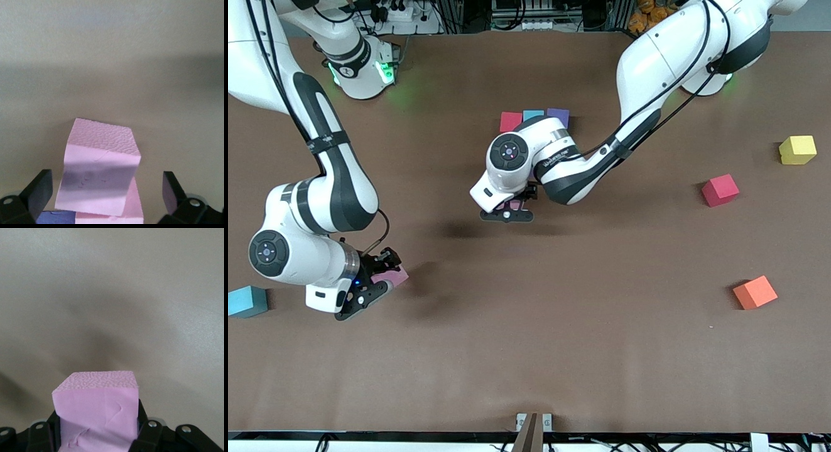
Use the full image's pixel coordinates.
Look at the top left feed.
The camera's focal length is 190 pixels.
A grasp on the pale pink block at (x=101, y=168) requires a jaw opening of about 2in.
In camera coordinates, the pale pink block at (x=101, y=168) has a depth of 6in.
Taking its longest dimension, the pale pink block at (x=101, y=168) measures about 3in.
